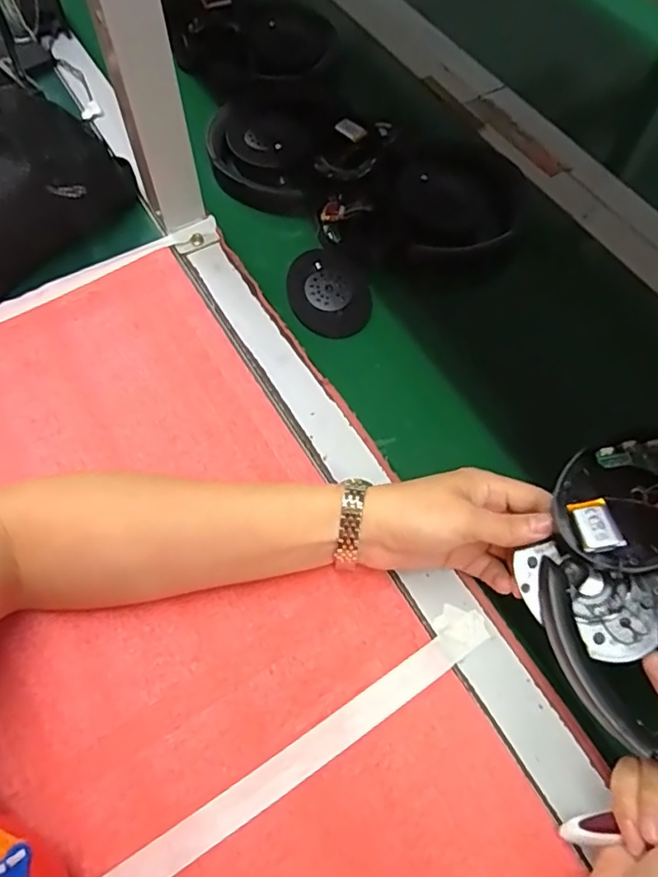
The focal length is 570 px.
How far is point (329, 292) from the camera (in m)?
0.486
